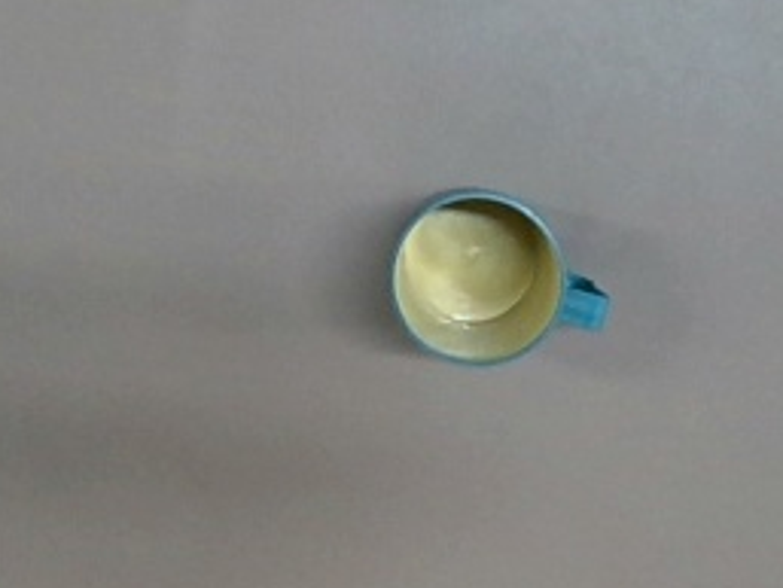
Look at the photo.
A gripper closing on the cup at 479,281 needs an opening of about 9.0 centimeters.
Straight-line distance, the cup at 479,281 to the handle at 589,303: 6.6 centimeters.
